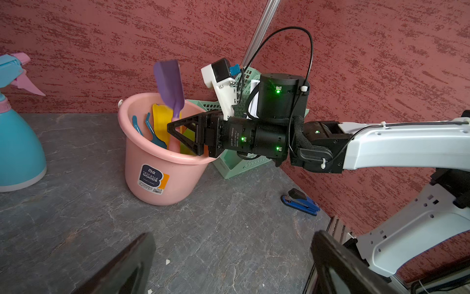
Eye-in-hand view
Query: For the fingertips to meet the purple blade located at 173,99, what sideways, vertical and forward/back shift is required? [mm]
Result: 118 mm to the left / 16 mm up / 272 mm forward
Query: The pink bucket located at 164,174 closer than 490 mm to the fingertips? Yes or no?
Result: yes
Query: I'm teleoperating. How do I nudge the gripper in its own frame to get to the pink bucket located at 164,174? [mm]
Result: 129 mm to the left / 96 mm down / 193 mm forward
